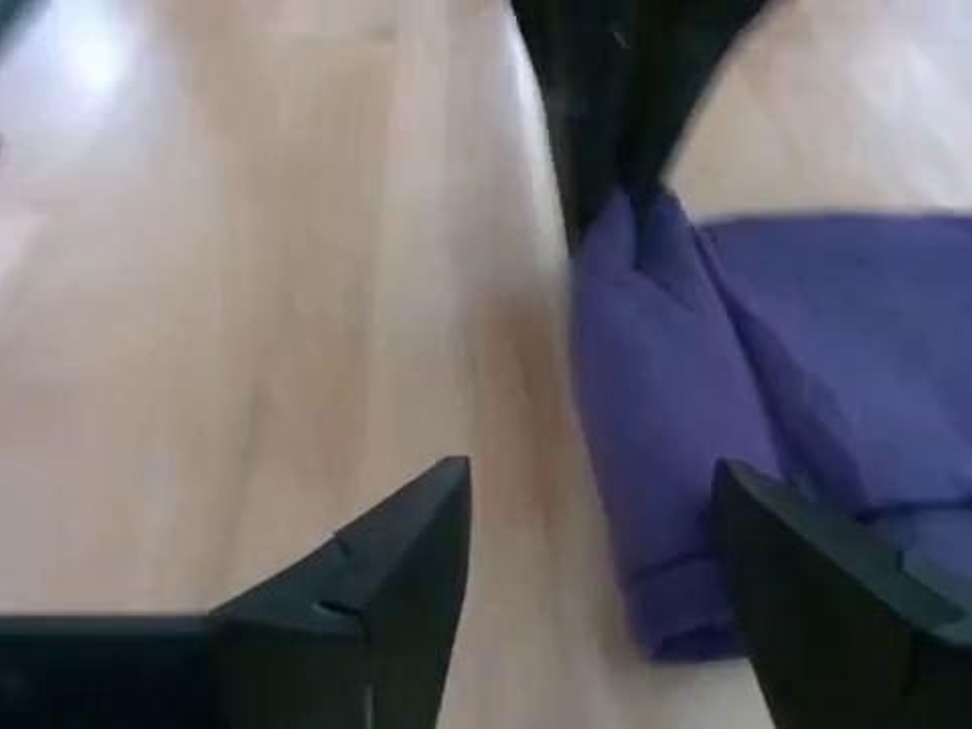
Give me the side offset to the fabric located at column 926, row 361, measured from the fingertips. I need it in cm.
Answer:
Right 9.5 cm.
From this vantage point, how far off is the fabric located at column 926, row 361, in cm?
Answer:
17.6 cm.
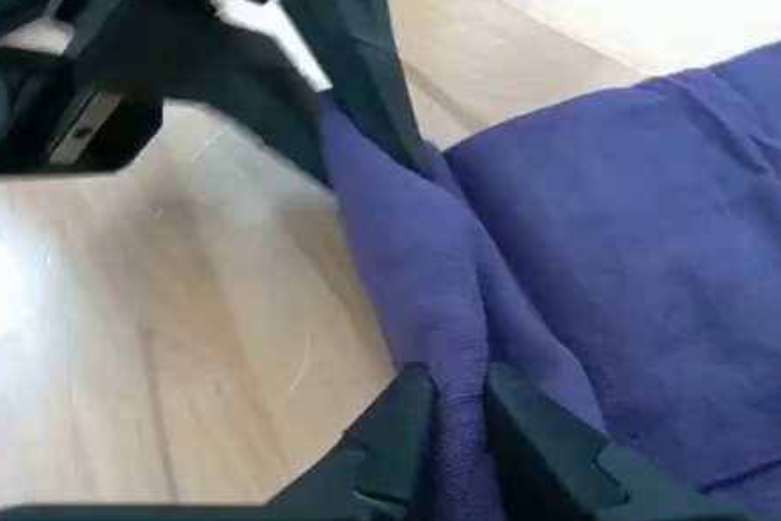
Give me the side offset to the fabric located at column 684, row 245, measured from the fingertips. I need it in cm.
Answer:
Right 5.5 cm.
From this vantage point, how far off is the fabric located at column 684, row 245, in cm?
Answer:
13.5 cm.
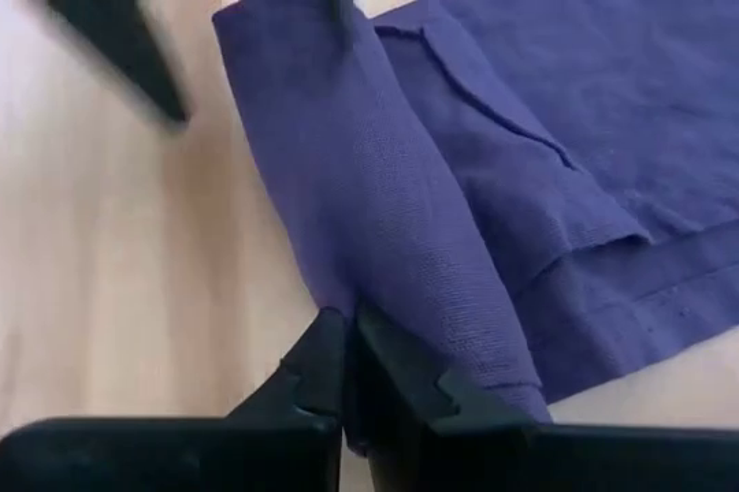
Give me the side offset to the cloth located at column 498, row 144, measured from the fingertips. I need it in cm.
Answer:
Right 4.1 cm.
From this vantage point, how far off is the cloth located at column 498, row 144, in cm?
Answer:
12.1 cm.
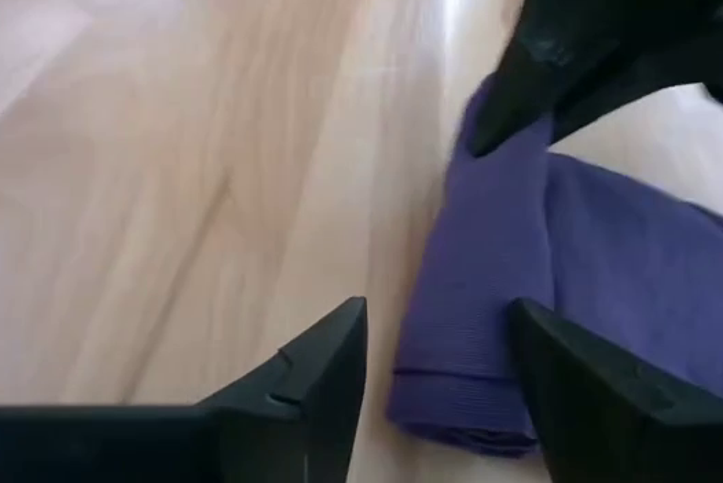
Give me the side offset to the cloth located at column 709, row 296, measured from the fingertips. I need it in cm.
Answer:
Right 10.5 cm.
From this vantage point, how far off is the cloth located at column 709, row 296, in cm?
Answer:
16.6 cm.
